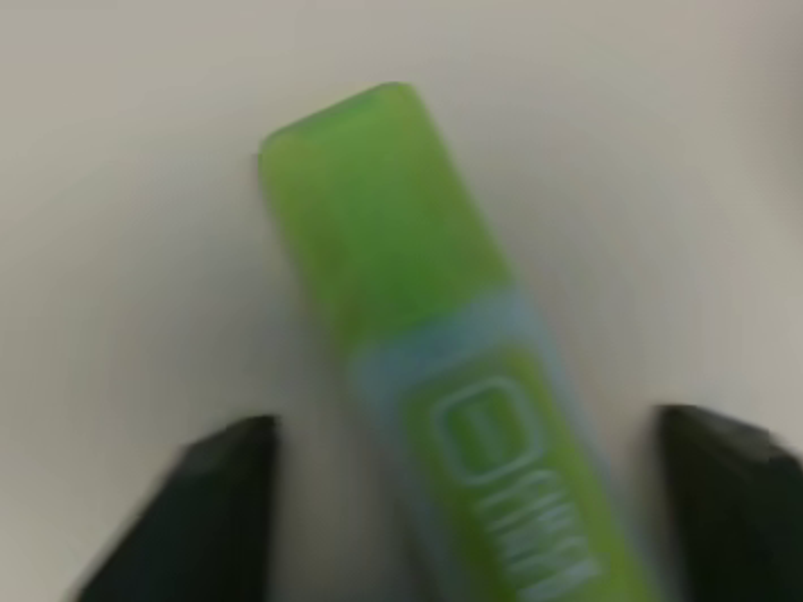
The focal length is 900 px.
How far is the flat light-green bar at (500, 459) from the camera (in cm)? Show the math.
Actual size ≈ 2.5 cm
Endpoints: (402, 502), (581, 425)
Size in the image = sqrt((581 - 402)^2 + (502 - 425)^2) = 195 px
Distance = focal length * actual size / size in the image = 900 * 2.5 / 195 = 11.5 cm
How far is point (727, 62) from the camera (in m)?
0.131
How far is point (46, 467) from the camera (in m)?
0.121
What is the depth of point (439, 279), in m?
0.117
